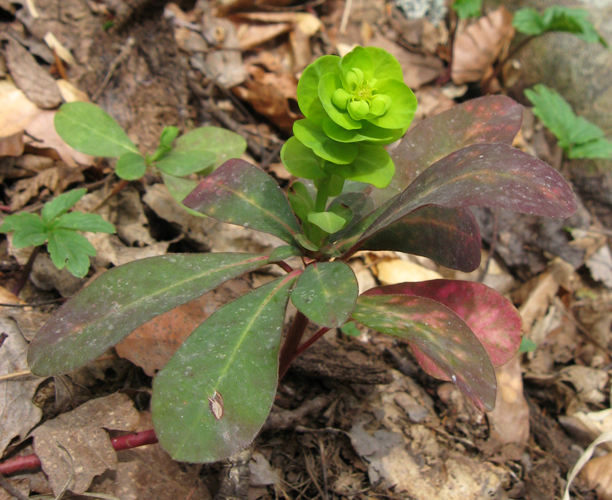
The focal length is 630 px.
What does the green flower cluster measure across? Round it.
3 centimetres

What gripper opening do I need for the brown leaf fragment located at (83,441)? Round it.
2 centimetres

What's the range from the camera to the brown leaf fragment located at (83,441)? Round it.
19 centimetres

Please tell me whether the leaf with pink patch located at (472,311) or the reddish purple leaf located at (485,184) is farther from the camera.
the leaf with pink patch

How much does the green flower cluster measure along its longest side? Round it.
4 centimetres

